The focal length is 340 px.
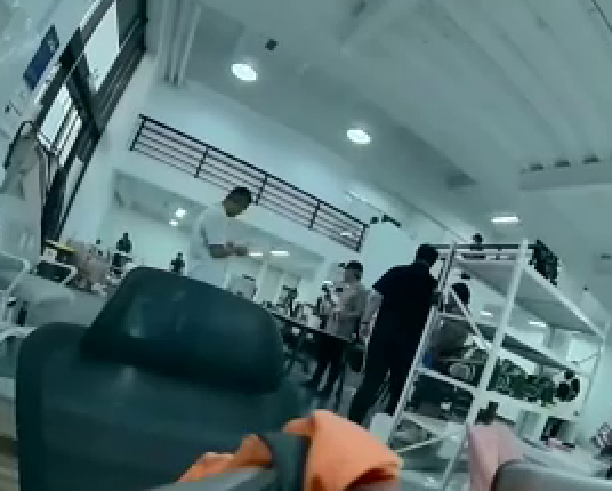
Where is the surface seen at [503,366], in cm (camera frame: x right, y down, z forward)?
(139.7, 81.2, 213.3)

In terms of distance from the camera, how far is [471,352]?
210.1 cm

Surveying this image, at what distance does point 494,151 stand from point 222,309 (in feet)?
9.158

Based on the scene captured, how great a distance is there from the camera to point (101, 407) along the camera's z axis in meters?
0.445

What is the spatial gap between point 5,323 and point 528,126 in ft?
12.313

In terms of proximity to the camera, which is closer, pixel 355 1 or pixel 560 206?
pixel 355 1

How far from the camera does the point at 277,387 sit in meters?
0.607

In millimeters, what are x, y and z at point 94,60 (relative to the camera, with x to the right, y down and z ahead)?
(-2521, -2338, 3636)

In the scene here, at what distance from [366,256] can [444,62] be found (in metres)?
3.419

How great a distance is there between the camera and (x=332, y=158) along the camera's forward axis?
18.235 ft

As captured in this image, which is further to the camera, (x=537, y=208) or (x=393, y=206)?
(x=393, y=206)

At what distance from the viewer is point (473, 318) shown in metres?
2.098

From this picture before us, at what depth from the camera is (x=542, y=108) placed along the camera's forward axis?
6.701 feet

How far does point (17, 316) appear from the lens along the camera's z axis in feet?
5.691

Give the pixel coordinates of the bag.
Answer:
(343,453)

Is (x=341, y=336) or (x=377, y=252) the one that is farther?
(x=377, y=252)

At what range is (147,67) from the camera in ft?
16.069

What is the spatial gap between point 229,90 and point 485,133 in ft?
12.919
